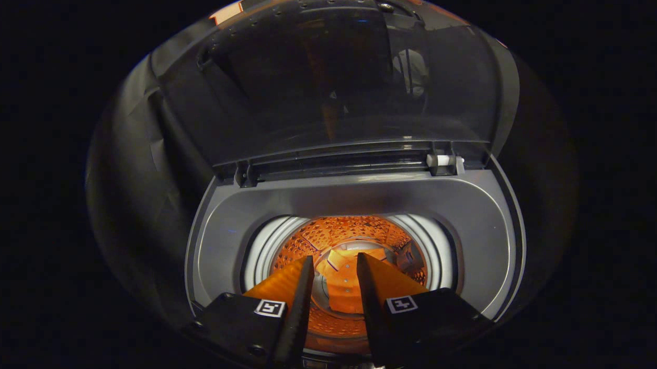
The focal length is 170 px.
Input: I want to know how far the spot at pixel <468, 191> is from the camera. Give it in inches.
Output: approximately 4.5 in
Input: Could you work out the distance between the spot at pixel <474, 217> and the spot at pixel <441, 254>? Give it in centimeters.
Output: approximately 6.2 cm
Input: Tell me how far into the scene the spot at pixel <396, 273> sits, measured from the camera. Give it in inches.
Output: approximately 3.9 in
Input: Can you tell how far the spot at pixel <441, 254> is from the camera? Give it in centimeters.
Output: approximately 14.2 cm
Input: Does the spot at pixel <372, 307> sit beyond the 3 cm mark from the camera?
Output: yes
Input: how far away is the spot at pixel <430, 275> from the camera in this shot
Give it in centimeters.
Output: approximately 13.7 cm
